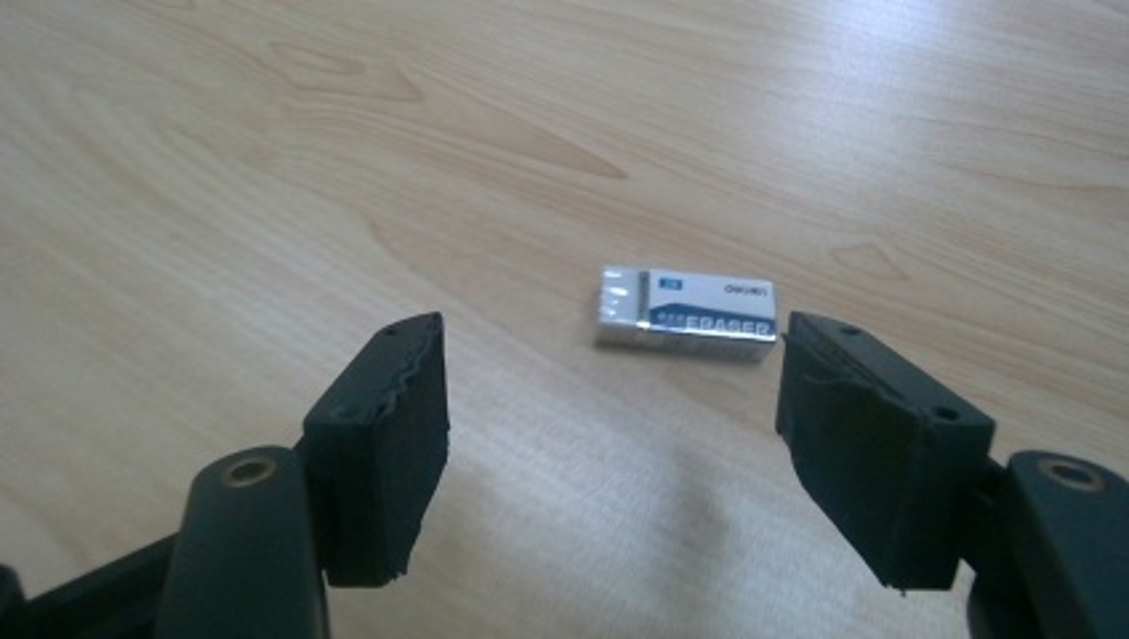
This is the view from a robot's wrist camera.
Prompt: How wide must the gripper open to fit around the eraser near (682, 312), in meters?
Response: 0.020 meters.

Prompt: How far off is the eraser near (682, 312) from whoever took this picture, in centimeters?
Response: 14.3 centimeters.

